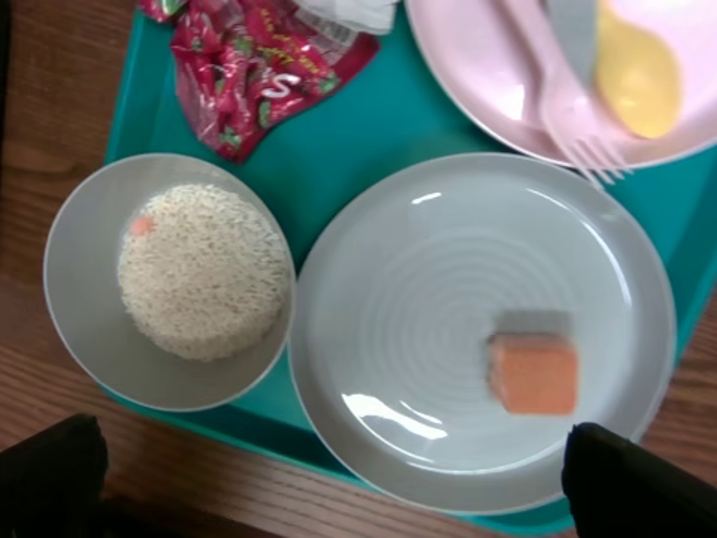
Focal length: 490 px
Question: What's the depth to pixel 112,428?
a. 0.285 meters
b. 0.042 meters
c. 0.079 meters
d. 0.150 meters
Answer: a

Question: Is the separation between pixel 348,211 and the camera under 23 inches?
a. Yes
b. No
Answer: a

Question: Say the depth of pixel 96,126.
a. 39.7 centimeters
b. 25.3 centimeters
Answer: b

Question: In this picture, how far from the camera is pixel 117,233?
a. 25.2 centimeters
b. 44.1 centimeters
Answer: a

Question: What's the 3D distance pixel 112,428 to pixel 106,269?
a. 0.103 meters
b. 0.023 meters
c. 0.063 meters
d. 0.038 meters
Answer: a

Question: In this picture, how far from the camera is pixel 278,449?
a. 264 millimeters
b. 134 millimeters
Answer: a

